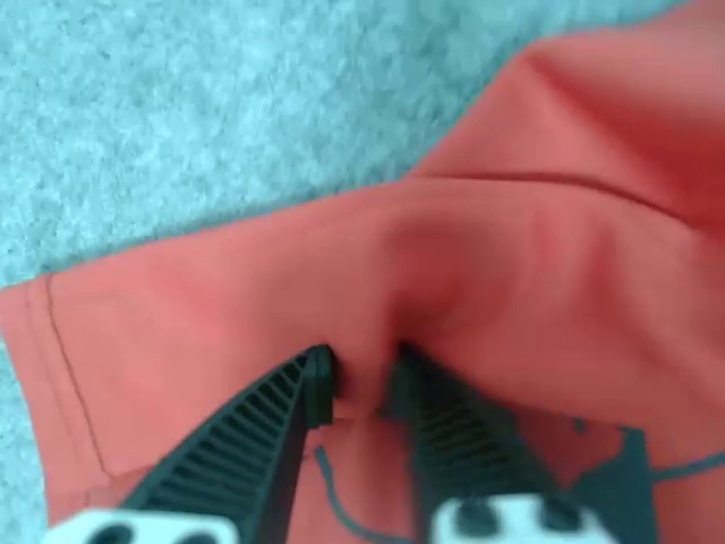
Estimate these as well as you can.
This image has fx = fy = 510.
Operator: distance the red shirt @ (510, 261) and the spot at (677, 116)
Robot: Just about 4.0 cm.
Operator: distance the spot at (647, 195) and the spot at (80, 102)
Robot: Just about 16.5 cm.
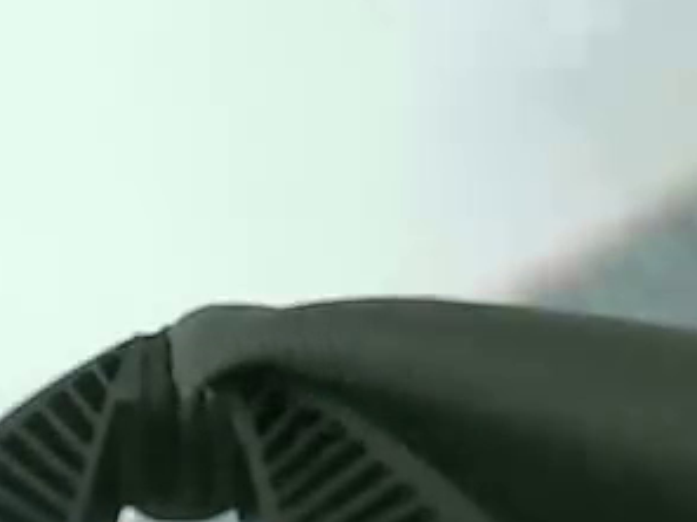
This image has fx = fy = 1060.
Operator: distance the spot at (283, 212) and the spot at (474, 250)
Robot: Just about 9.6 cm.
Operator: distance the spot at (163, 285) and the spot at (109, 67)
Robot: Just about 11.0 cm.
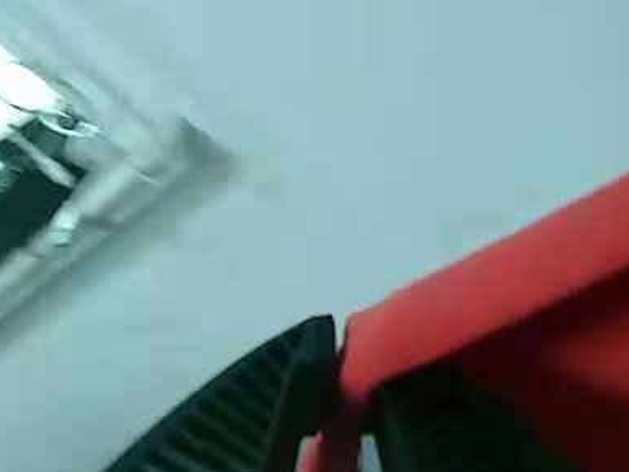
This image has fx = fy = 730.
Operator: distance the spot at (220, 12) and the spot at (33, 264)
Robot: Just about 35.1 cm.
Operator: distance the spot at (38, 438) and the spot at (209, 466)
Robot: Just about 94.4 cm.
